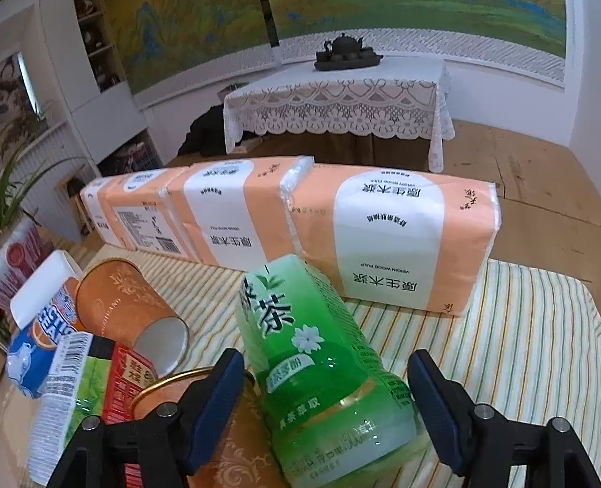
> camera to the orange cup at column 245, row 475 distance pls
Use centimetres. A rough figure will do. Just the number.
8
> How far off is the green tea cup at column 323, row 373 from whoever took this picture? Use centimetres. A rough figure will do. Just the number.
10
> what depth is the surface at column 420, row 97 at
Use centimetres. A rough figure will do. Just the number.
63
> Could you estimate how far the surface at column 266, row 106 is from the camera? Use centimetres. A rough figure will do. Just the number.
86
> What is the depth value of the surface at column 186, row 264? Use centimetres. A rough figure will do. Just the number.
26
